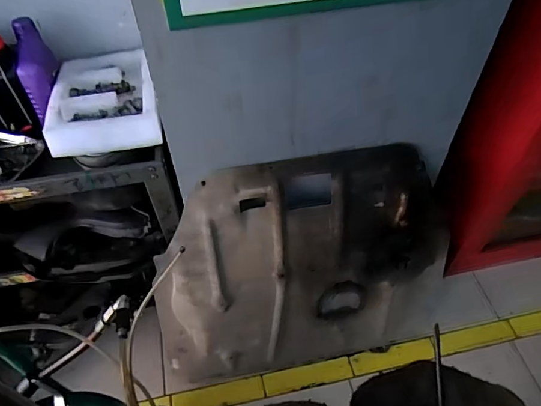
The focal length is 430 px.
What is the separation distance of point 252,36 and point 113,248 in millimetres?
678

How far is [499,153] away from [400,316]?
558 millimetres

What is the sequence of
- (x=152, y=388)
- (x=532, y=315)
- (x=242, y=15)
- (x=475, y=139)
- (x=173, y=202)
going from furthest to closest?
(x=532, y=315) → (x=152, y=388) → (x=475, y=139) → (x=173, y=202) → (x=242, y=15)

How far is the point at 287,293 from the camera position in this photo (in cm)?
119.1

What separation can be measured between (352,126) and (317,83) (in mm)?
144

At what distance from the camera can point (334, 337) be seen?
4.473 feet

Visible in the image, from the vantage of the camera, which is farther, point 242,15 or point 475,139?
point 475,139

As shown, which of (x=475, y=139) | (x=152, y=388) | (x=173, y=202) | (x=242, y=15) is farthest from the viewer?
(x=152, y=388)

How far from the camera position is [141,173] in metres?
0.912

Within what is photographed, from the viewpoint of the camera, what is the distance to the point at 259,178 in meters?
0.960

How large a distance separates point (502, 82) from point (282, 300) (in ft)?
2.683

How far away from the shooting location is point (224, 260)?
1.098 m

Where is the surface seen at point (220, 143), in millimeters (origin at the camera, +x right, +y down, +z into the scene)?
(-101, -121, 873)

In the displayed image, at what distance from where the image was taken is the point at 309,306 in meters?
1.247

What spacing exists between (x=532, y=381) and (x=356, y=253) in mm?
875

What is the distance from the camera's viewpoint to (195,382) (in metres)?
1.348

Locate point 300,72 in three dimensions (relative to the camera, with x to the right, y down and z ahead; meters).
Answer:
(0.054, -0.236, 0.782)

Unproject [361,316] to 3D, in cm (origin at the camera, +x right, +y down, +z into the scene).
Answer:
(27.8, 34.7, 132.0)

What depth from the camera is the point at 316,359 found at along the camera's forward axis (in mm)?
1426

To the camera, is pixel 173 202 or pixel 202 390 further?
pixel 202 390

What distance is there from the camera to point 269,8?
0.675 m

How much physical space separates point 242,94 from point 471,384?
64.8 centimetres

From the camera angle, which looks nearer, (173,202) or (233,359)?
(173,202)
